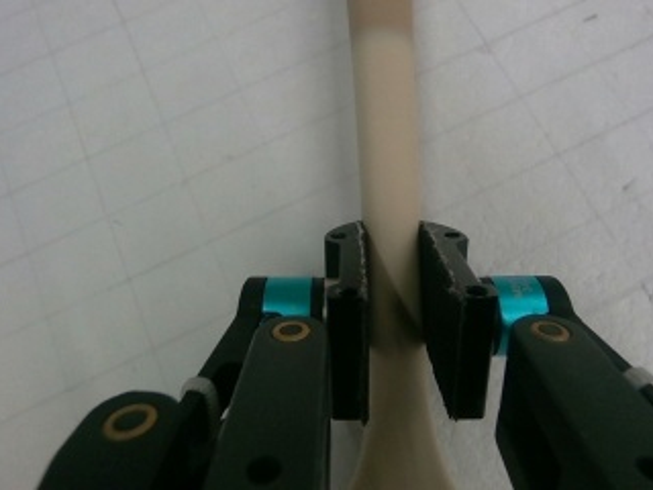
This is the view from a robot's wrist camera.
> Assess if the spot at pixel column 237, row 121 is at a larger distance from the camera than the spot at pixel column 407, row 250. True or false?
true
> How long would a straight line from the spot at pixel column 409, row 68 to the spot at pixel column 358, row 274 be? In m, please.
0.061
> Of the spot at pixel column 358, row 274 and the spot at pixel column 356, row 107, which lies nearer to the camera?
spot at pixel column 358, row 274
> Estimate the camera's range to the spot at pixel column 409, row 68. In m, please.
0.109
